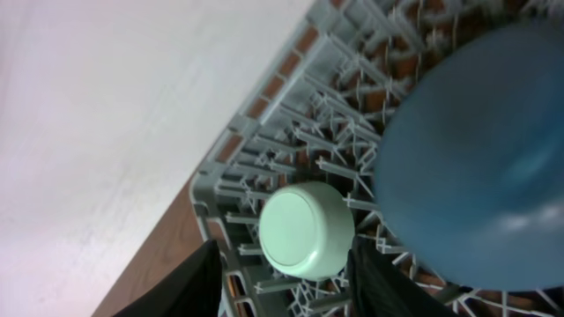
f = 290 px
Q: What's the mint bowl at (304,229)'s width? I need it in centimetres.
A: Around 11.3 cm across.
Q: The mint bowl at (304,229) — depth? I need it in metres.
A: 0.305 m or so.
